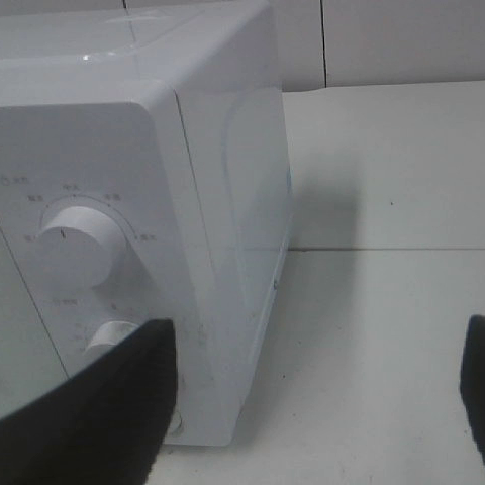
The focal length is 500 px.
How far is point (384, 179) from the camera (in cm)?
68.9
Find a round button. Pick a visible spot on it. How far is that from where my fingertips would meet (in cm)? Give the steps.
Where the fingertips would meet: pixel (318, 354), depth ≈ 12.0 cm
Round button: pixel (81, 247), depth ≈ 23.5 cm
Ahead = object depth - fingertip depth = 23.5 - 12.0 = 11.5 cm
Right of the fingertips ≈ -10.9 cm
Down from the fingertips ≈ -2.0 cm
Distance = √(ahead² + right² + down²) = √(11.5² + (-10.9)² + (-2.0)²) = 16.0 cm
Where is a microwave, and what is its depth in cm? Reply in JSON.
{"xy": [143, 177], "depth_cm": 23.2}
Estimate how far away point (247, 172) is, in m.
0.370
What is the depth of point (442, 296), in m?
0.477
